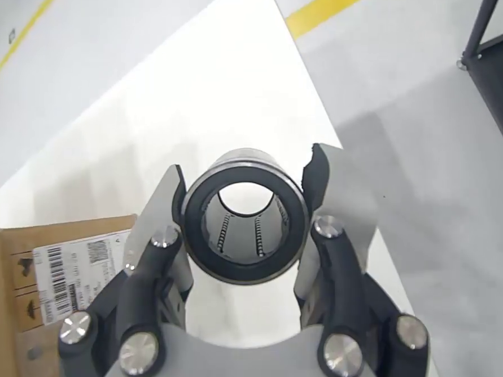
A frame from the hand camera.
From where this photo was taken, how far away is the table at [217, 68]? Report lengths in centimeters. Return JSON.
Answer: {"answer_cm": 32.3}
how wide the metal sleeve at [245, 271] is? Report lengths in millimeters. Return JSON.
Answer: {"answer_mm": 49}
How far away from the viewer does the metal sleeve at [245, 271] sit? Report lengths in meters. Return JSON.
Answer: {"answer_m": 0.105}
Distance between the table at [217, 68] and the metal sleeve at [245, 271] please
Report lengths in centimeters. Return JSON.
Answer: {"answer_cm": 27.5}
